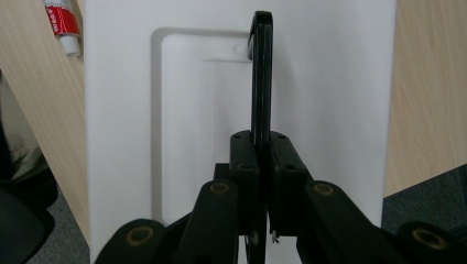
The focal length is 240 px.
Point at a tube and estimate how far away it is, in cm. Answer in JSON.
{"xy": [61, 21], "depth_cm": 23.0}
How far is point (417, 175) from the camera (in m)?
0.331
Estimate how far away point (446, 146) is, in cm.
33.1
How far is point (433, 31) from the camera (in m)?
0.304
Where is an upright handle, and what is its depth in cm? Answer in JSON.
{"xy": [262, 83], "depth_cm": 8.9}
